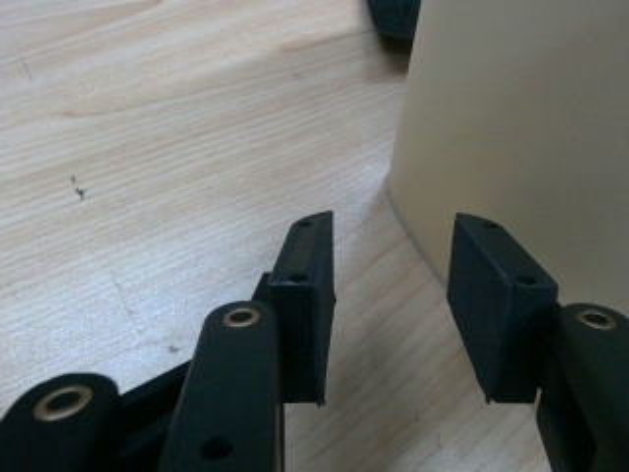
From the lens, the spot at [118, 176] is about 159 mm away.
Looking through the camera, the spot at [197, 425] is about 53 mm away.
In this image, the spot at [228, 89] is behind the spot at [525, 382] by roughly 104 mm.
From the look of it, the spot at [205, 61] is 187 mm from the camera.
The distance of the spot at [12, 181] from the spot at [228, 89] is about 84 mm.
